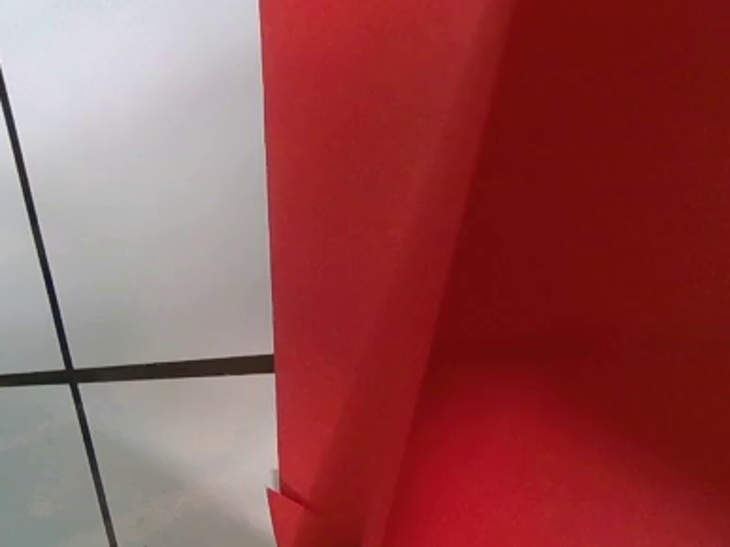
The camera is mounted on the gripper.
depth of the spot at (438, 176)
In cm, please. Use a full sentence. The camera depth at the spot at (438, 176) is 11.9 centimetres.
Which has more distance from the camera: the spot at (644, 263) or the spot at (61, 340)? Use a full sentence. Of the spot at (61, 340) and the spot at (644, 263), the one sitting further away is the spot at (61, 340).
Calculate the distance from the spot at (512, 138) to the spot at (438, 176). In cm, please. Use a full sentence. distance from the spot at (512, 138) to the spot at (438, 176) is roughly 1.3 centimetres
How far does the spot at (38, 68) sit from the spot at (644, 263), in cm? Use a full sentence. The direct distance between the spot at (644, 263) and the spot at (38, 68) works out to 14.5 centimetres.
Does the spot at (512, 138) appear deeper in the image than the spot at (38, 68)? No.
